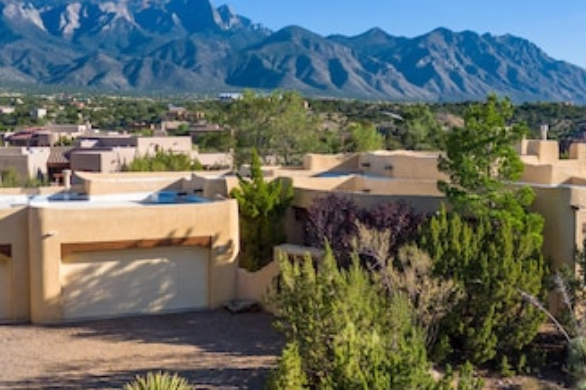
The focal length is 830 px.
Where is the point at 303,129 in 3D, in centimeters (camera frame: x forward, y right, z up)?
(5605, 74, 439)

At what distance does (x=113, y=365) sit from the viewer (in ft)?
64.2

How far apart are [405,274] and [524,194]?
558cm

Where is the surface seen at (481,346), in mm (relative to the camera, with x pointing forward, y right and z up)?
(20068, 4638, -3733)

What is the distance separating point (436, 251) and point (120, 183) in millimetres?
15669

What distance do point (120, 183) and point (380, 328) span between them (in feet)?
59.1

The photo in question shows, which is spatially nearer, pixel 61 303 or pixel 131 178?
pixel 61 303

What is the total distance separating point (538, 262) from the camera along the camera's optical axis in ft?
70.5

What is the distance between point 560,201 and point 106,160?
3927 centimetres

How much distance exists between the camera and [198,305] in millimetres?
25518

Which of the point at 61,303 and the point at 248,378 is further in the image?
the point at 61,303

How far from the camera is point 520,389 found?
19.3 metres

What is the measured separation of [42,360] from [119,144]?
50812 mm

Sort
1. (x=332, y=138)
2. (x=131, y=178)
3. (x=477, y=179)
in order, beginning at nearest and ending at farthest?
(x=477, y=179), (x=131, y=178), (x=332, y=138)

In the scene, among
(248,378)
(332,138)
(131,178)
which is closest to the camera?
(248,378)

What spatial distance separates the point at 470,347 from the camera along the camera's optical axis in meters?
20.2

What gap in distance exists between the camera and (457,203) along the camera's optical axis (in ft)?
74.9

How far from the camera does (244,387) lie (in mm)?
18134

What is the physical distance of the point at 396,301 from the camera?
17.2 meters

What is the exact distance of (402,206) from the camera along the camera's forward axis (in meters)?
24.1

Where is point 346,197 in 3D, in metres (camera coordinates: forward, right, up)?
(25.01, 1.63, -0.09)

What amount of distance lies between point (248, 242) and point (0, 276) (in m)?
7.50

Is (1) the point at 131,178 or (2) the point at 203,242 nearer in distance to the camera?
(2) the point at 203,242
